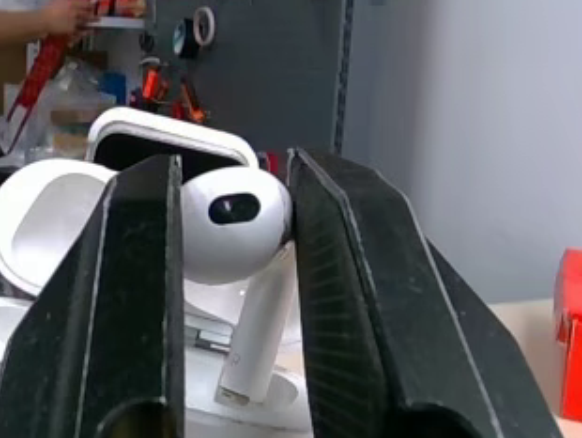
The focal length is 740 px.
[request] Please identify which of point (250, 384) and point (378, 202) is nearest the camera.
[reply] Point (378, 202)
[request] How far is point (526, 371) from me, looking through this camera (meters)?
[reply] 0.066 m
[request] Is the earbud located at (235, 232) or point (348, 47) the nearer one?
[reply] The earbud located at (235, 232)
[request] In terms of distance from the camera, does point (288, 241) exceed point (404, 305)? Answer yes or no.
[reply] Yes
